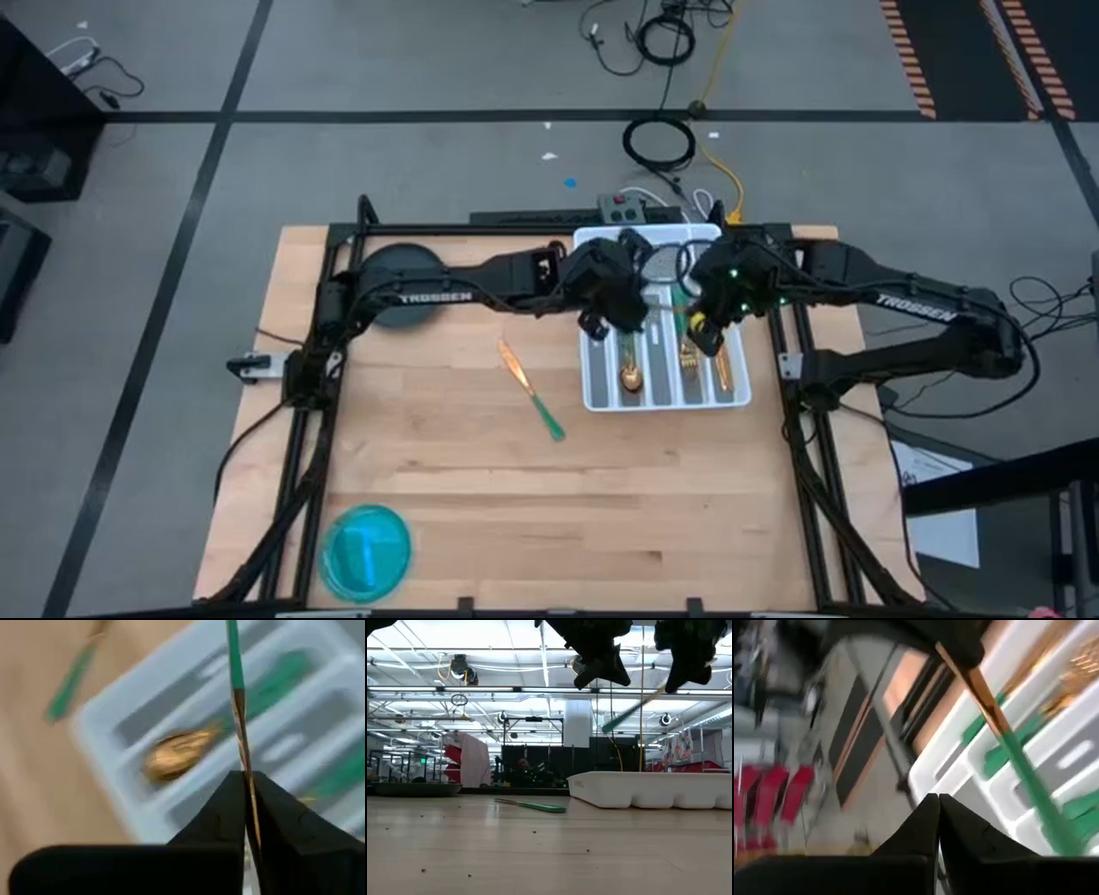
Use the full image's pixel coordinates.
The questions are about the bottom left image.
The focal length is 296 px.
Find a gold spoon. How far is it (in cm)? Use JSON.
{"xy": [174, 749], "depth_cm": 30.1}
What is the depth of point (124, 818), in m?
0.321
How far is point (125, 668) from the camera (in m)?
0.356
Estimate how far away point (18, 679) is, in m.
0.377
